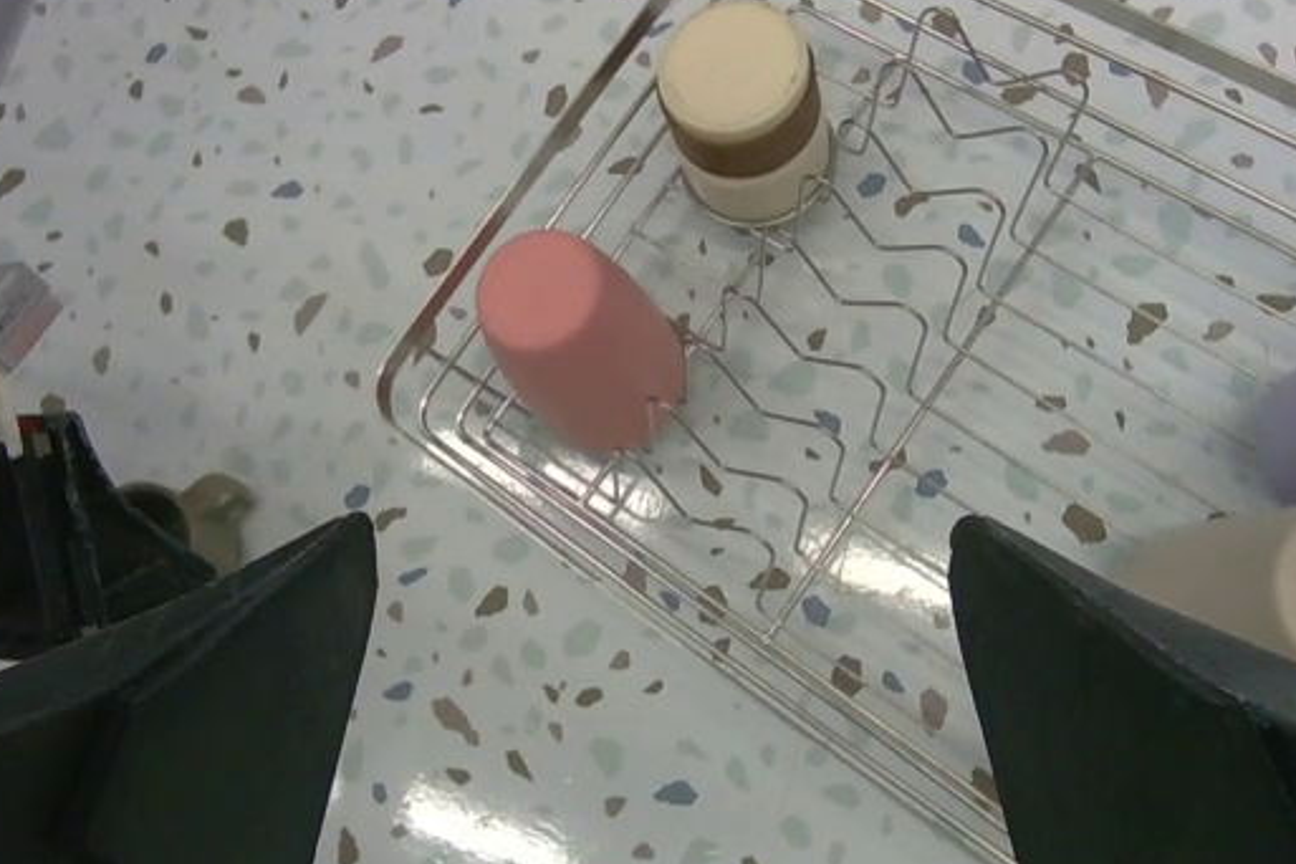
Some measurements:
Which vertical edge of the picture, left or right, is nearest to the rack located at 1085,228? Answer: right
Which side edge of the image, right or left, would the rack located at 1085,228 reach first if pushed sideways along the shortest route out? Answer: right
